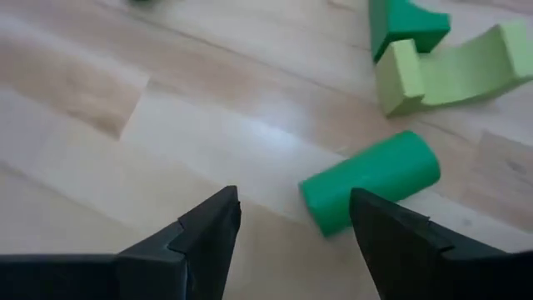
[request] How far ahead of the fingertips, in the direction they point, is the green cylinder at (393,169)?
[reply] 1.5 cm
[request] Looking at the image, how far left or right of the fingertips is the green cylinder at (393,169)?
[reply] right: 4.4 cm
